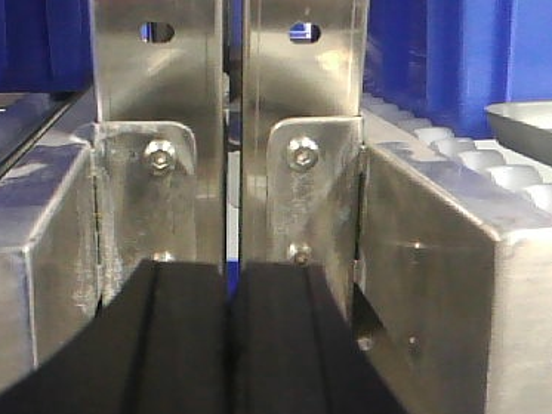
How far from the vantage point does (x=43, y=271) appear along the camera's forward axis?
17.6 centimetres

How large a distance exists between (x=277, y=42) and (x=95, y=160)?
0.082 metres

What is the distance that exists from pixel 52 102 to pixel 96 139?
280 mm

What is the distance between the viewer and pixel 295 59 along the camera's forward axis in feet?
0.892

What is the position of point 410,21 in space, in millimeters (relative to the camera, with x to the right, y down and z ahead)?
(95, -132, 522)

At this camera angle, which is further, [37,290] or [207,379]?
[37,290]

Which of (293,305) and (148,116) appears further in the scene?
(148,116)

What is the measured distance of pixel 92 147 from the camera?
10.66 inches

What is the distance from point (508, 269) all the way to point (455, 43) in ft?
0.992

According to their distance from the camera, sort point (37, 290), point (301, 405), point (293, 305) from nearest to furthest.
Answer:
point (301, 405) < point (293, 305) < point (37, 290)

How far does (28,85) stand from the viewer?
0.631 metres

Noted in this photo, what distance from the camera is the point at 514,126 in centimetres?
42.7

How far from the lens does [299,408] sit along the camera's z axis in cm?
7.8

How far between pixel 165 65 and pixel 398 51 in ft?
1.063

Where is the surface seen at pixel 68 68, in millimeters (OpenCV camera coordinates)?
(-194, -130, 667)

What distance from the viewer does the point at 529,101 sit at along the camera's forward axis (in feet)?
1.483

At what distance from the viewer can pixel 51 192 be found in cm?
21.4

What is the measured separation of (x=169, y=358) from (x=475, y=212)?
126 millimetres

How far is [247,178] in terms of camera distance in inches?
11.26

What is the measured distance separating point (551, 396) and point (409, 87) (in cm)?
37.4

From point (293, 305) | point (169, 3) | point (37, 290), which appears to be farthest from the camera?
point (169, 3)

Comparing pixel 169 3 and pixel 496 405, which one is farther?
pixel 169 3

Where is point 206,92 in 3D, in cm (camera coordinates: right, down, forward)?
(-2.6, -4.2, 26.7)
